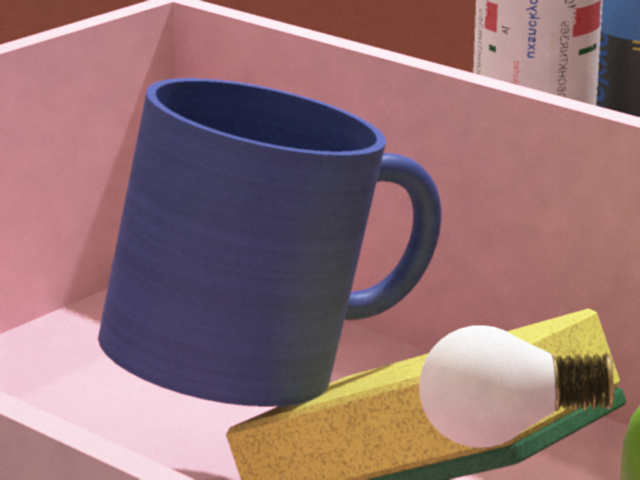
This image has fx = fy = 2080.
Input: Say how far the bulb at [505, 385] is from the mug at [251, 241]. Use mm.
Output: 105
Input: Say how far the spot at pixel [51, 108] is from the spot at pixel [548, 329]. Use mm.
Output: 264
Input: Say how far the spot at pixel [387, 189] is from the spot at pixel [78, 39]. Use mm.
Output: 138
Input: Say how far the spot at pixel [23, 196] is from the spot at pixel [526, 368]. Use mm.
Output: 302
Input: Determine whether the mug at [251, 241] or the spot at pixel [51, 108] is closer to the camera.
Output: mug at [251, 241]
